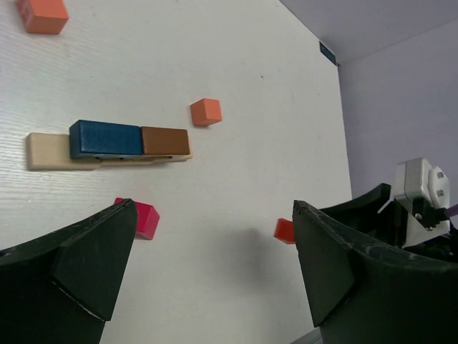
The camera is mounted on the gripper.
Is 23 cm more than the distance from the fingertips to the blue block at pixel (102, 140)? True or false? True
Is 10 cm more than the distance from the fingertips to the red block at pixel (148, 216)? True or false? False
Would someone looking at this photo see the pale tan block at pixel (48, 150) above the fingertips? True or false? True
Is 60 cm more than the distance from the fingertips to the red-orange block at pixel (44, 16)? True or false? True
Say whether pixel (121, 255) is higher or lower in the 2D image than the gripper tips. Lower
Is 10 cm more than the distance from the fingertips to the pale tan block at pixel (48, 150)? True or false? False
